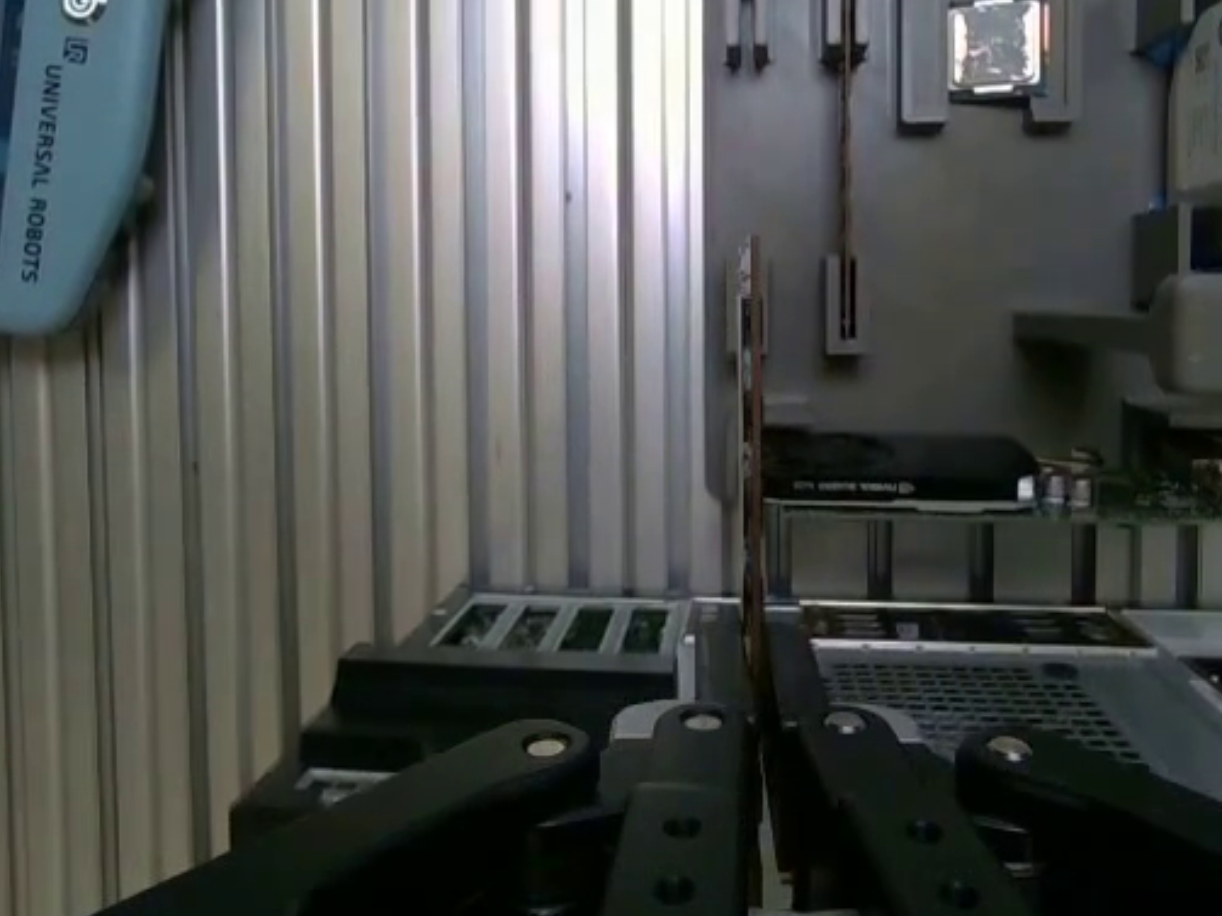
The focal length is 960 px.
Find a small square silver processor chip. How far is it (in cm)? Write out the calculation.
Position in the image: (999, 35)
Endpoints: (948, 46), (1045, 46)
Size in pixels = 1045 − 948 = 97 px
Physical size ≈ 3.4 cm
Distance = focal length × physical size ÷ size in pixels = 960 × 3.4 ÷ 97 = 33.6 cm
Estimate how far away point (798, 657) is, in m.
0.145
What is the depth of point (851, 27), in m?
0.346
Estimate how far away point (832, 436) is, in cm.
33.9
